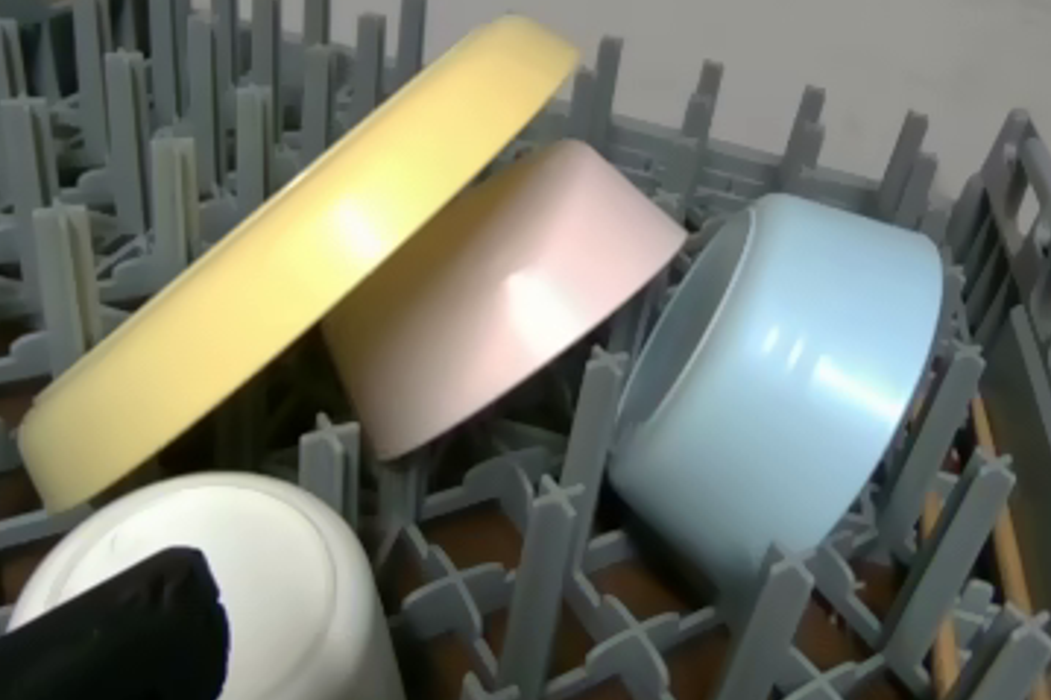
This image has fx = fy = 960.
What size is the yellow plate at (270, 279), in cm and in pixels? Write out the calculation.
Actual size ≈ 15.5 cm
Edges: (34, 477), (557, 39)
Apparent size = √((557 − 34)² + (477 − 39)²) = 682 px
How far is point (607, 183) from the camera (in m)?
0.271
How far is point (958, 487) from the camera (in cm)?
25.8
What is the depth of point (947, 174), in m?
0.595
